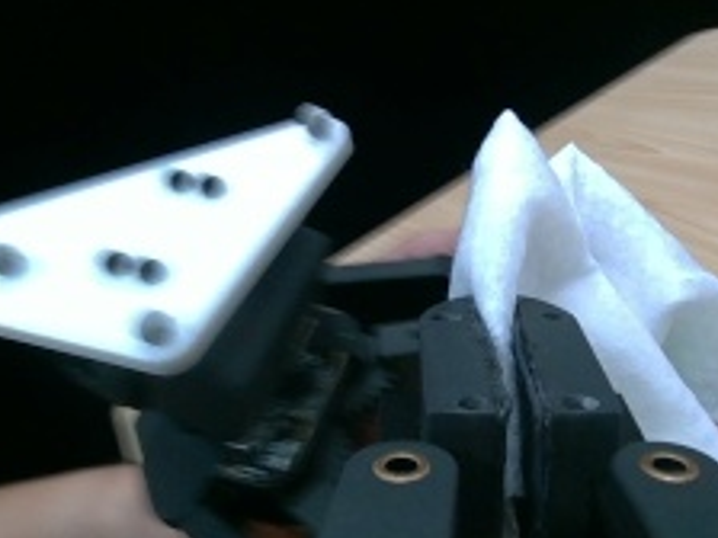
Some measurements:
**What is the direct line distance between the white tissue at 591,273 and the surface at 286,155? No need to be exact.**
Close to 0.06 metres.

**How far is the surface at 347,331 from me, looking through this camera? No need to be exact.**
Its depth is about 0.16 metres.

**Which object has the greater depth, the surface at 668,4 or the surface at 161,286?**
The surface at 668,4 is the more distant one.

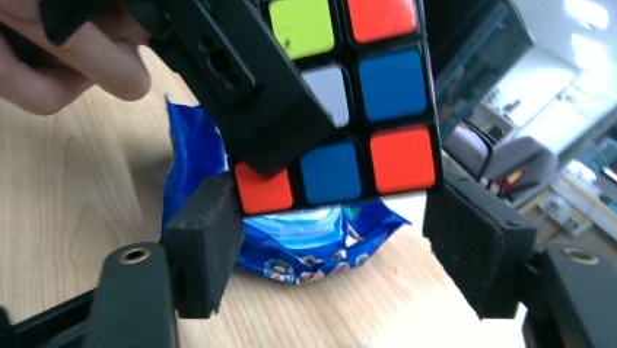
**What is the direct line distance between the surface at 238,38 and the cube at 365,92? No need to be exact.**
Close to 0.03 metres.

**How far is the cube at 365,92 from me, looking through this camera? No need to be exact.**
Its depth is about 0.08 metres.

**Which object has the greater depth, the surface at 18,191 or the surface at 420,64?**
The surface at 18,191 is the more distant one.

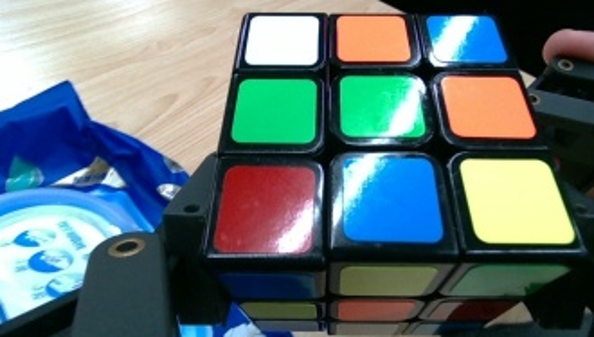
**What is the direct line distance between the surface at 319,255 and the cube at 393,130? No need to be exact.**
Close to 0.03 metres.

**How far is the cube at 393,130 from me, looking through this camera? No need to be exact.**
Its depth is about 0.07 metres.

**Which object has the greater depth, the surface at 315,22 or the surface at 319,255?**
The surface at 315,22 is the more distant one.

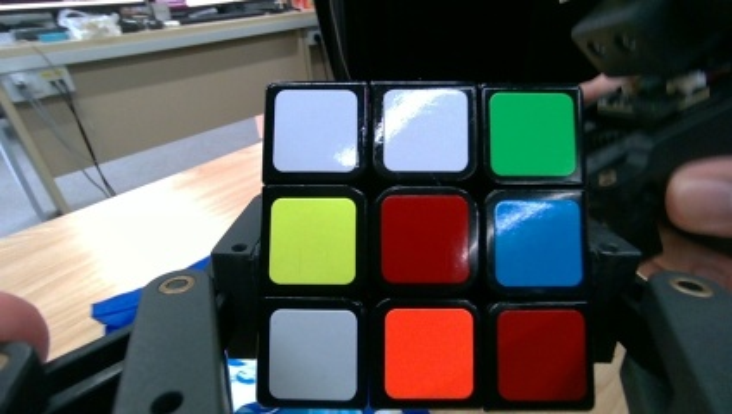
**What is the direct line distance between the surface at 724,150 and the cube at 423,242? No need to be exact.**
Close to 0.12 metres.

**How far is the cube at 423,242 from me, looking through this camera? No need to be exact.**
Its depth is about 0.07 metres.

**Which object has the greater depth, the surface at 687,71 or the surface at 159,52?**
The surface at 159,52 is the more distant one.

